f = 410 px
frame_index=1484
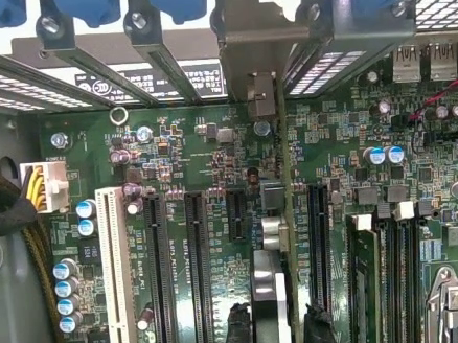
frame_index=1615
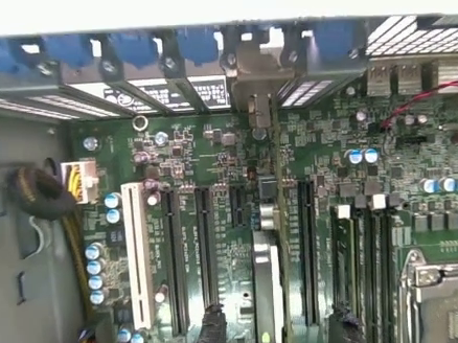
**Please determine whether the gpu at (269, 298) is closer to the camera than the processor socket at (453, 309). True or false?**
true

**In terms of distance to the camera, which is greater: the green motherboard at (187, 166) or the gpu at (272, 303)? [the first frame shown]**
Out of the green motherboard at (187, 166) and the gpu at (272, 303), the one further from the camera is the green motherboard.

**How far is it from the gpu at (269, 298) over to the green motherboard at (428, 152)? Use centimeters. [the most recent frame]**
In the real scene, the gpu at (269, 298) and the green motherboard at (428, 152) are separated by 14.1 cm, point to point.

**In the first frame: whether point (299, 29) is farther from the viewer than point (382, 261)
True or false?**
false

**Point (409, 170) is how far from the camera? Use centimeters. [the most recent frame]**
The distance from the camera to point (409, 170) is 24.6 cm.

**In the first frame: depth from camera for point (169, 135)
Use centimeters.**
The range from the camera to point (169, 135) is 20.9 cm.

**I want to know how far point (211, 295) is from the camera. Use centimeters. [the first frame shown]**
The camera is separated from point (211, 295) by 21.1 cm.

